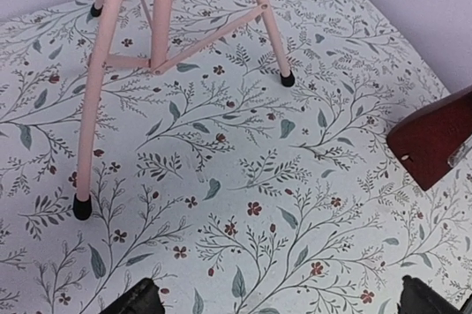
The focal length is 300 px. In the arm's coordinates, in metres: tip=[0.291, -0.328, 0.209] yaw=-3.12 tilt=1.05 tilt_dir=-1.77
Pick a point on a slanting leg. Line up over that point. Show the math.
Slanting leg: at (285, 65)
Spot straight below the gripper: (205, 306)
Error right in the picture: about 0.064 m
Error up in the picture: about 0.292 m
Picture right, in the arm's axes = (cos(yaw), sin(yaw)) = (cos(-3.12), sin(-3.12)) = (-1.000, -0.022)
Picture up, in the arm's axes = (-sin(yaw), cos(yaw)) = (0.022, -1.000)
Move = error right * picture right + error up * picture up = 0.064 * (-1.000, -0.022) + 0.292 * (0.022, -1.000) = (-0.058, -0.293) m
Target = tip + move = (0.291, -0.328) + (-0.058, -0.293) = (0.233, -0.621) m
Distance to move = sqrt((-0.058)^2 + (-0.293)^2) = 0.299 m
Lined up already (within 0.02 m)? 0.299 >= 0.02, so no
